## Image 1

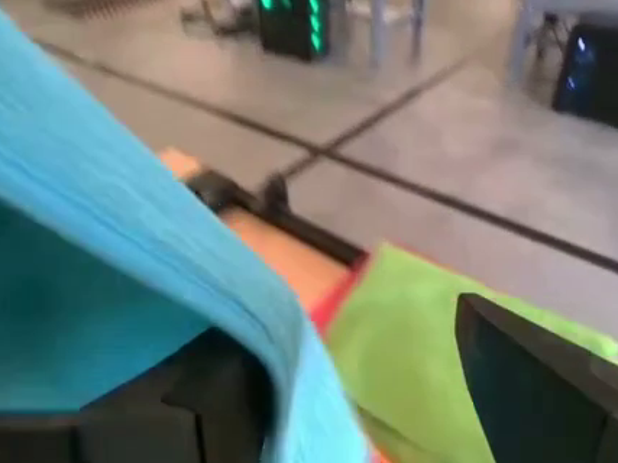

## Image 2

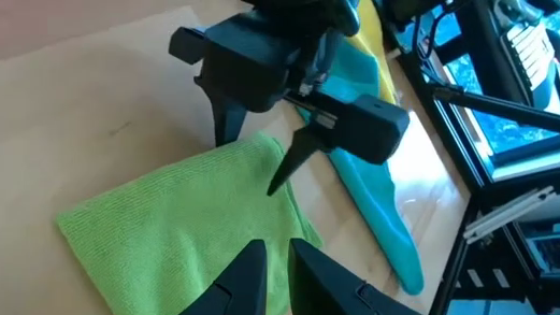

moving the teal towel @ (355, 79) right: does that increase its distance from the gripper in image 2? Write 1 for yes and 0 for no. 1
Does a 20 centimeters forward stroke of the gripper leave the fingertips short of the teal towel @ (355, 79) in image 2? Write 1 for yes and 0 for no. 1
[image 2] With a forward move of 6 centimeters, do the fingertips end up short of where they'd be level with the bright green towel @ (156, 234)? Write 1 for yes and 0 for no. 1
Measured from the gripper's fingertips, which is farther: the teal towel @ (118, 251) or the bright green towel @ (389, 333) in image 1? The bright green towel
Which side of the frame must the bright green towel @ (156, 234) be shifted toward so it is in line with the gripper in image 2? Right
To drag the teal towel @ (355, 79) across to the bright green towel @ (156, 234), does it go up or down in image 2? Down
